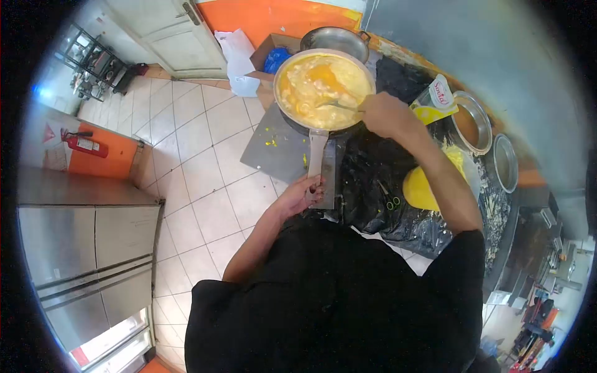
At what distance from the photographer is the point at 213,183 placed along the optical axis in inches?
58.28

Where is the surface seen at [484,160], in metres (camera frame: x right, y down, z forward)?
(0.922, -0.177, 0.663)

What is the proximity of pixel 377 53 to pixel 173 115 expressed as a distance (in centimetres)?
179.9

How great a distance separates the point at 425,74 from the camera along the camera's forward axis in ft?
2.26

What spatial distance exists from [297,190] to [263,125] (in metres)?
0.40

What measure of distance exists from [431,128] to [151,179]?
2251 mm

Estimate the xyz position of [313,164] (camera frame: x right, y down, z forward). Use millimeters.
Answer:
(13, -78, 491)

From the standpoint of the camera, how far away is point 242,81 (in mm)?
1248

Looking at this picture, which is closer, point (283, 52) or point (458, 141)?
point (458, 141)

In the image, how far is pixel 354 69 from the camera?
1.640ft

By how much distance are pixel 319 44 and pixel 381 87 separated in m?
0.34

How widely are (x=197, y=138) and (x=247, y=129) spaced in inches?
19.20

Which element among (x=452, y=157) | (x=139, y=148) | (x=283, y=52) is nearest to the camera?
(x=452, y=157)

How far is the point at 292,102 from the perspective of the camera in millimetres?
515

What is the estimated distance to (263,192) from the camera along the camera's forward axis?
150.3 centimetres

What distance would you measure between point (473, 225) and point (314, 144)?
41.4cm

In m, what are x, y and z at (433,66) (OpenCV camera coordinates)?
(0.645, -0.654, 0.656)

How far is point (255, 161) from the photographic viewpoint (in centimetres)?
69.5

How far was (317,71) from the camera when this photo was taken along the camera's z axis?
50.8cm

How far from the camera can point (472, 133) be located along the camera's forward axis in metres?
0.66

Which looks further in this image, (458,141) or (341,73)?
(458,141)

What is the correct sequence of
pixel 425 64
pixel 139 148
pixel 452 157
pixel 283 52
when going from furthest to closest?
pixel 139 148 > pixel 283 52 > pixel 425 64 > pixel 452 157

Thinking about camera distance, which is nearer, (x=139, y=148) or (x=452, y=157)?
(x=452, y=157)
